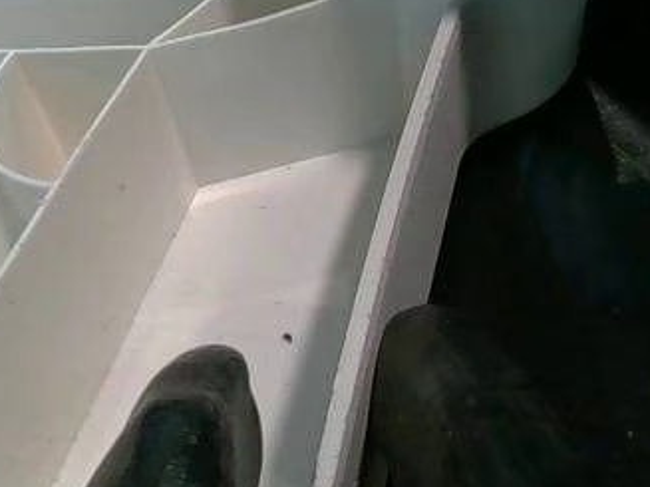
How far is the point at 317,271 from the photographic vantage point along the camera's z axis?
0.525ft

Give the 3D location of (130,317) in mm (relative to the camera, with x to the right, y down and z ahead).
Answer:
(-38, 15, 156)

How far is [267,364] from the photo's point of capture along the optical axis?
14.3 centimetres

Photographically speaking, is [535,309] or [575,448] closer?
[575,448]

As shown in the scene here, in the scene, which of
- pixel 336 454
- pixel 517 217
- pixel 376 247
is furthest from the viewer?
pixel 517 217

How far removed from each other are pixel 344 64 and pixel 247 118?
0.03 metres

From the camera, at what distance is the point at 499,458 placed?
0.07 m

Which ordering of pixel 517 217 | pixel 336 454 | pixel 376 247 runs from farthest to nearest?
1. pixel 517 217
2. pixel 376 247
3. pixel 336 454

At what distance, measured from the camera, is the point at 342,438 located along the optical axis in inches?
3.00

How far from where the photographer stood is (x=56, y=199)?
0.14 metres

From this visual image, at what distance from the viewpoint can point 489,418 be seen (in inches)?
2.93

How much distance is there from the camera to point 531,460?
0.07 m

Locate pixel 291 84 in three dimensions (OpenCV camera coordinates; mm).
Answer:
(-7, -34, 173)

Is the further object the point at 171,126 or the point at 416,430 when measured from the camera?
the point at 171,126

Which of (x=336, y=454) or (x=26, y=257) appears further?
(x=26, y=257)

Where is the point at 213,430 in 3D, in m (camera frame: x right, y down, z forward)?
(-0.010, 0.017, 0.073)

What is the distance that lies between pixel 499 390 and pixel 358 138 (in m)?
0.11

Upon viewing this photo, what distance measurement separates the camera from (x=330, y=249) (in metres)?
0.16

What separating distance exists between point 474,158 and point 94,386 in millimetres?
83

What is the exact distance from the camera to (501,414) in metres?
0.07

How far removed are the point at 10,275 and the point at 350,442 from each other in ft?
0.23

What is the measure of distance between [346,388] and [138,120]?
0.332 feet

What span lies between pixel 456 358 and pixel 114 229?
0.293 feet
